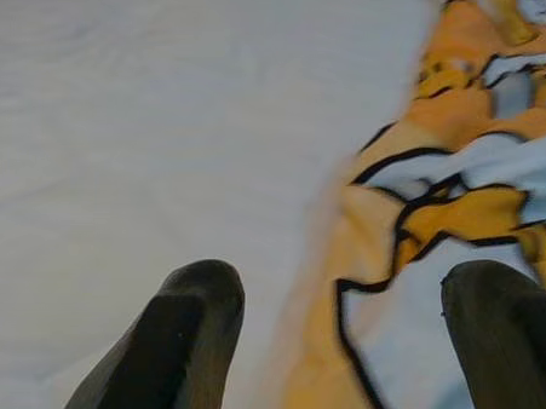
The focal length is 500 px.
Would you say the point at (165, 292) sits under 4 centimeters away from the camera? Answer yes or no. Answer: No.
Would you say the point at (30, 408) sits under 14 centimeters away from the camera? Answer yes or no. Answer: No.
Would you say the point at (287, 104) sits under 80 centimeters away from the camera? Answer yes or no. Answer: Yes.
